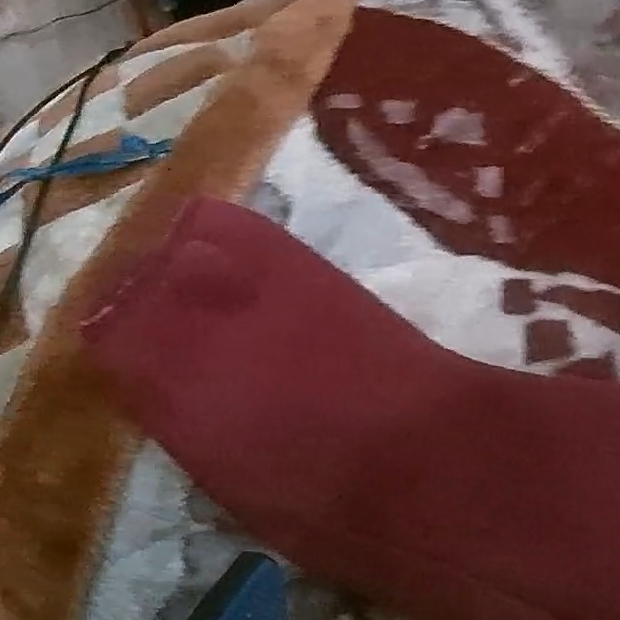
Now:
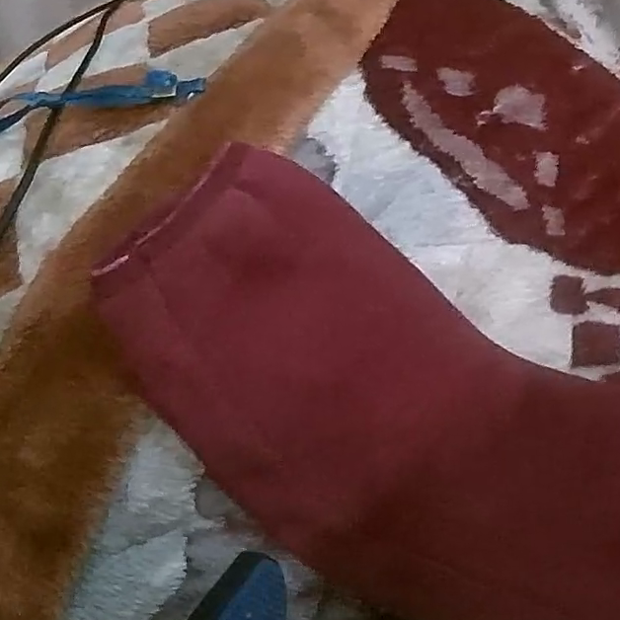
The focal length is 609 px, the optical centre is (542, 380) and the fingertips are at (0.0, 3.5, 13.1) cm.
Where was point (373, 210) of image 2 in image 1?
[326, 241]
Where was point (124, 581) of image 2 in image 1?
[132, 580]
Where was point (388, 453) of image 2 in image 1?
[355, 457]
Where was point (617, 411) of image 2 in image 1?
[569, 403]
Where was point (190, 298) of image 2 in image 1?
[169, 337]
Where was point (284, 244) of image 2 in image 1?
[246, 282]
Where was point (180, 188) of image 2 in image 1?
[153, 242]
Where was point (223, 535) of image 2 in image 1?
[215, 536]
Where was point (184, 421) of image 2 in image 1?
[172, 440]
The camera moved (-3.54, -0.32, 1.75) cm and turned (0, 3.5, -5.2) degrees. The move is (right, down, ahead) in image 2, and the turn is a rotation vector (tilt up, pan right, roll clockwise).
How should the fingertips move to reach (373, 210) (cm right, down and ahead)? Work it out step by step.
Match in image 1: (326, 241)
Lens distortion: too large to triangulate
Estimated depth ≈ 21.3 cm
Right of the camera ≈ -6.3 cm
Down from the camera ≈ -6.3 cm
From the fingertips = (right, down, depth) − fingertips = (-6.3, -6.3, 21.3) − (0.0, 3.5, 13.1) = (-6.3, -9.8, 8.2) cm
Is that point where the fingertips would close? no
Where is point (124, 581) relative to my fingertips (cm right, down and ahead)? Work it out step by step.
Match in image 1: (132, 580)
Lens distortion: too large to triangulate
Estimated depth ≈ 14.5 cm
Right of the camera ≈ -12.7 cm
Down from the camera ≈ 6.1 cm
From the fingertips = (right, down, depth) − fingertips = (-12.7, 6.1, 14.5) − (0.0, 3.5, 13.1) = (-12.7, 2.6, 1.4) cm
Is that point where the fingertips would close? no
